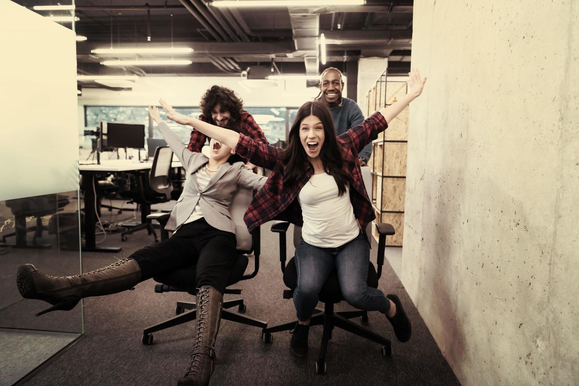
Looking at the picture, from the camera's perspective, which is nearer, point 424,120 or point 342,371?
point 342,371

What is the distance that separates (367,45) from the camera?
7441 mm

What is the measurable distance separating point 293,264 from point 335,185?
1.48 ft

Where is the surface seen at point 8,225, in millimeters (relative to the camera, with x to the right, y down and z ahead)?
(-1321, 151, 1786)

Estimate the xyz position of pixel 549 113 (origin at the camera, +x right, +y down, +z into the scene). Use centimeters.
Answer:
(73, -22, 106)

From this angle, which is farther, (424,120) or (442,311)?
(424,120)

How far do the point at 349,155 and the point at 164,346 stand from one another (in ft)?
4.60

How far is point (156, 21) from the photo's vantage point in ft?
26.2

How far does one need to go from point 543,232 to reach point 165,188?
156 inches

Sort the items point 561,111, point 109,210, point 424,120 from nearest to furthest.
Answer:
point 561,111, point 424,120, point 109,210

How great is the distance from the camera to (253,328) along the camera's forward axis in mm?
2258

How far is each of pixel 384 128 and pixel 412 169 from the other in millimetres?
741

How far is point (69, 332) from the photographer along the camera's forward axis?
6.88 feet

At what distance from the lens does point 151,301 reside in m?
2.63

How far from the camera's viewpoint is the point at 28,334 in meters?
1.91

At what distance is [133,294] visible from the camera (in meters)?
2.77

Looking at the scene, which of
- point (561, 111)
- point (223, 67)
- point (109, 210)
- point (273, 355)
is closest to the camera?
point (561, 111)

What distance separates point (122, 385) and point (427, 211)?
1.82 metres

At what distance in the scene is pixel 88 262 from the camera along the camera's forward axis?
3.46 metres

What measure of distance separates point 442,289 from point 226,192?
4.17ft

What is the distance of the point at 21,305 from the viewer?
73.2 inches

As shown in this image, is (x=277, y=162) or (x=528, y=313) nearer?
(x=528, y=313)

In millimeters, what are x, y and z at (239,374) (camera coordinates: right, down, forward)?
(-232, 845, 1771)
